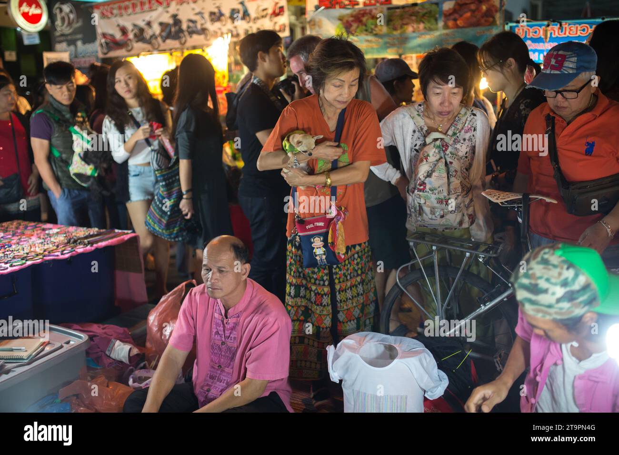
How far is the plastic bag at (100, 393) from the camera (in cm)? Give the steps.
Edges: (58, 393), (130, 393)
Actual size: about 37.8 cm
Size in the image = 130 - 58 = 72 px
Focal length: about 540 px
Depth = focal length * actual size / size in the image = 540 * 37.8 / 72 = 283.5 cm
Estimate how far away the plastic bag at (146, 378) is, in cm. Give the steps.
Edges: (128, 380), (183, 376)
Actual size: about 31.7 cm
Size in the image = sqrt((183 - 128)^2 + (380 - 376)^2) = 55 px
Depth = focal length * actual size / size in the image = 540 * 31.7 / 55 = 311.2 cm
